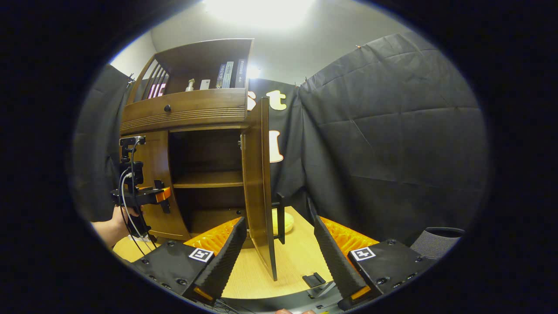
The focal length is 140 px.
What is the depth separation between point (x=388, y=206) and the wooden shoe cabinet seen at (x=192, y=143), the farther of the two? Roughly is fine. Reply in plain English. Relative to the camera, the wooden shoe cabinet seen at (x=192, y=143) is deeper than point (x=388, y=206) by 0.17 m.
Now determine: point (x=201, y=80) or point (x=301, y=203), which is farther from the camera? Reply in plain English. Checking point (x=201, y=80) against point (x=301, y=203), the farther from the camera turns out to be point (x=301, y=203).
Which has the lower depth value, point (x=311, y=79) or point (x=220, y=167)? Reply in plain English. Checking point (x=311, y=79) against point (x=220, y=167), the one with less depth is point (x=220, y=167).
